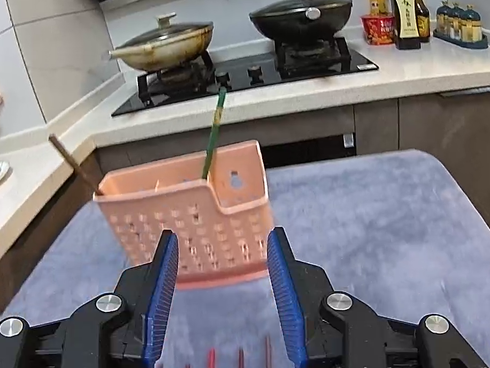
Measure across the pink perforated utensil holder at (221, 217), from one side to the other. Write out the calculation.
Actual span ≈ 15.8 cm
Opposite edges: (173, 158), (201, 285)
Span in the image = sqrt((201 - 173)^2 + (285 - 158)^2) = 130 px
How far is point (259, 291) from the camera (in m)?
0.356
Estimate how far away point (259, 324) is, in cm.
31.4
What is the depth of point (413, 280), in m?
0.300
